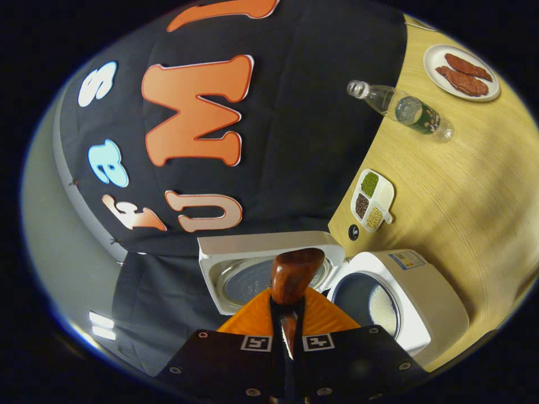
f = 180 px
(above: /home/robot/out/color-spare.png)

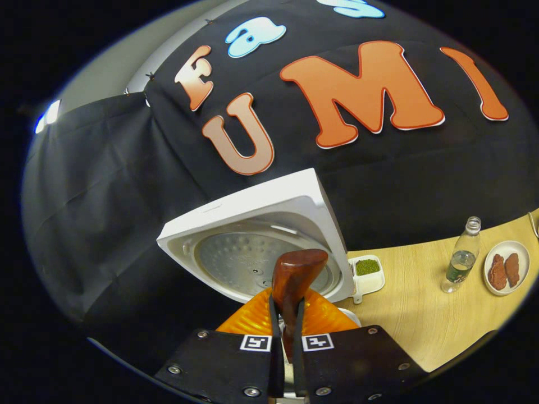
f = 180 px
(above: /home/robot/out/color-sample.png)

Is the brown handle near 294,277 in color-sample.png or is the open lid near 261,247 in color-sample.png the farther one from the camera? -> open lid
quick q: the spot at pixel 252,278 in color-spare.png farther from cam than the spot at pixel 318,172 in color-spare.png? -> no
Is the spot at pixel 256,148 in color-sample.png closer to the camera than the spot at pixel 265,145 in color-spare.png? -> no
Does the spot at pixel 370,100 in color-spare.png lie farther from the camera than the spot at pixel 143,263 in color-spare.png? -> no
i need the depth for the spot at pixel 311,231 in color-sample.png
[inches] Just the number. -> 6.0
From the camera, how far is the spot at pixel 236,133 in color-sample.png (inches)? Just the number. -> 23.3
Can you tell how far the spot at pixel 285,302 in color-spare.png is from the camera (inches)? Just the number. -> 4.0
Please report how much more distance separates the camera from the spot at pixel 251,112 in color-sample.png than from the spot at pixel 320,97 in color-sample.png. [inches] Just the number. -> 4.9
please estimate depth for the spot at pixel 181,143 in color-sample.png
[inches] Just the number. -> 30.4
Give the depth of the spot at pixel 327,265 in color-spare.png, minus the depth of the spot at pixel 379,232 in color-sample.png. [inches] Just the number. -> -9.3
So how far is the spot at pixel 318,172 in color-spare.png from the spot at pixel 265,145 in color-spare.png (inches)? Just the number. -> 8.3
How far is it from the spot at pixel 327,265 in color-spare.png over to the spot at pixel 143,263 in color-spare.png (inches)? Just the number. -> 45.0
